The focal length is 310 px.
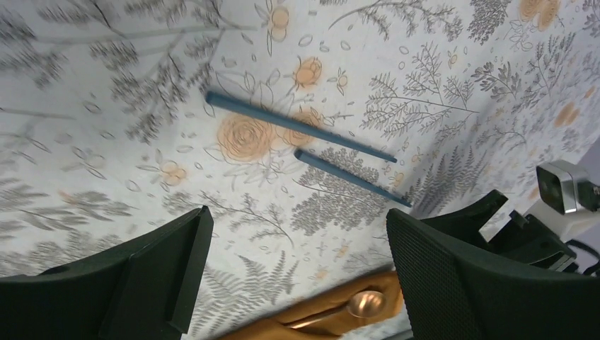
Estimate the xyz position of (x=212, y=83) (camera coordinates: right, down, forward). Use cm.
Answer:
(-4.9, -5.0, 16.8)

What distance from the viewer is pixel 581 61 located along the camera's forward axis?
38.7cm

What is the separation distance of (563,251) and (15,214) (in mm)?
366

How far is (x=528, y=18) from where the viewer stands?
28.3cm

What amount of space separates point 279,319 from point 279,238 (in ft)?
0.37

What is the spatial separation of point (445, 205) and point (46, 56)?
414mm

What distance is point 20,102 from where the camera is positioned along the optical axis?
0.432ft

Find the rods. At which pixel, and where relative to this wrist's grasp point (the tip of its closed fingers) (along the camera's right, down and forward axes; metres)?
(297, 126), offset (-0.001, -0.051, 0.061)

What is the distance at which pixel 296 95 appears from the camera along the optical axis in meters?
0.20

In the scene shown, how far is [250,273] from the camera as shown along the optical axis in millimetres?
269

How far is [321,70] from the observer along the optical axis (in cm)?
20.0

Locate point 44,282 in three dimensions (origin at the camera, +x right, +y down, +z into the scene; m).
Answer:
(-0.046, 0.020, 0.054)

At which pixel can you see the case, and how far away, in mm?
[335, 324], 386 mm

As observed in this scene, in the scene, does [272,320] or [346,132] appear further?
[272,320]

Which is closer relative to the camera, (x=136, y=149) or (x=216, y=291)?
(x=136, y=149)

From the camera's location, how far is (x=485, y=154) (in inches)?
15.11

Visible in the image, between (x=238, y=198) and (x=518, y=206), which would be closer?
(x=238, y=198)

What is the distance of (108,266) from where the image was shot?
0.08 m

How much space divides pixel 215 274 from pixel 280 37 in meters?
0.19
